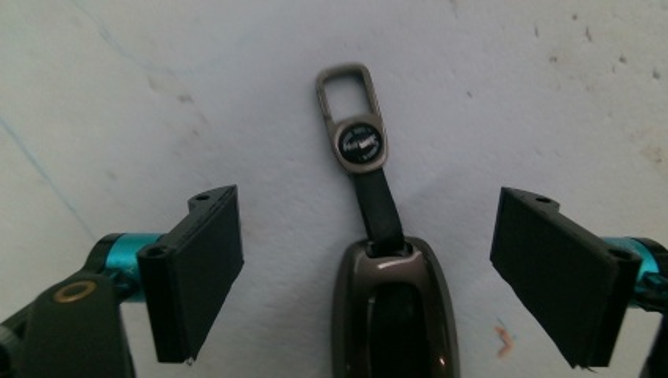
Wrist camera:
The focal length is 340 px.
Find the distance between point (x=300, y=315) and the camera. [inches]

4.9 in.

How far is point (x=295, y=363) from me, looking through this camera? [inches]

4.9 in.

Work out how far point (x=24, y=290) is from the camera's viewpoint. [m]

0.127 m.

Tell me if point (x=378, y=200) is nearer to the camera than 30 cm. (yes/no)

Yes.

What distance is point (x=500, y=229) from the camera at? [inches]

3.7 in.

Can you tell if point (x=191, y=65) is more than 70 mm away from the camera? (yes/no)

Yes.

